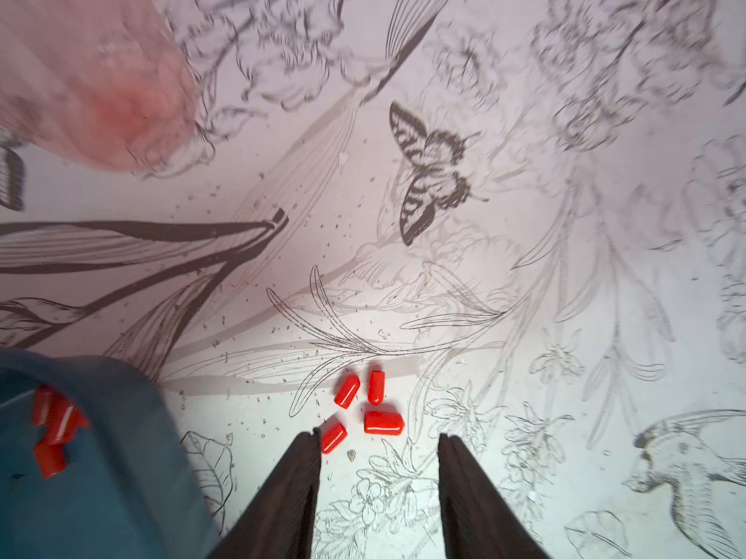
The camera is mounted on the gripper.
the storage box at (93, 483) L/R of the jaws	left
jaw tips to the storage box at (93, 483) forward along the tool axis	3.5 cm
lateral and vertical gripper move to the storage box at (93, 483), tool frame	left by 14.6 cm; down by 7.3 cm
